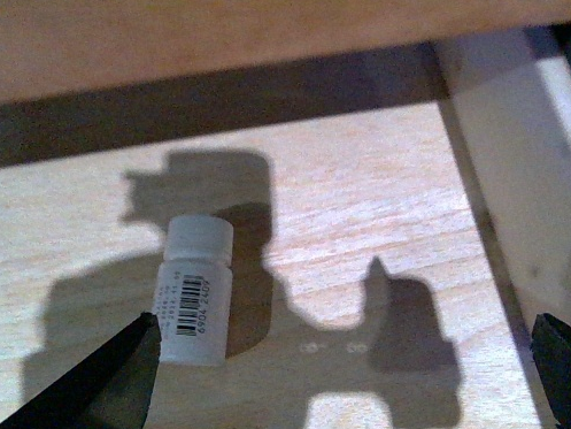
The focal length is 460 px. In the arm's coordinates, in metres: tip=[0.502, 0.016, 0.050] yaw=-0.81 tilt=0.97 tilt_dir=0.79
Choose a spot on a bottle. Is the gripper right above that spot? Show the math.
Bottle: pixel (197, 293)
Spot straight below the gripper: (331, 385)
Gap right in the picture ≈ -0.051 m
Gap up in the picture ≈ 0.029 m
Picture right, in the arm's axes = (cos(yaw), sin(yaw)) = (cos(-0.81), sin(-0.81)) = (0.689, -0.724)
Picture up, in the arm's axes = (-sin(yaw), cos(yaw)) = (0.724, 0.689)
Move = gap right × picture right + gap up × picture up = -0.051 × (0.689, -0.724) + 0.029 × (0.724, 0.689) = (-0.014, 0.057) m
New position = tip + move = (0.502, 0.016) + (-0.014, 0.057) = (0.488, 0.073) m
Length of the move = √((-0.014)² + 0.057²) = 0.059 m
Lined up (within 0.02 m)? 0.059 ≥ 0.02, so no
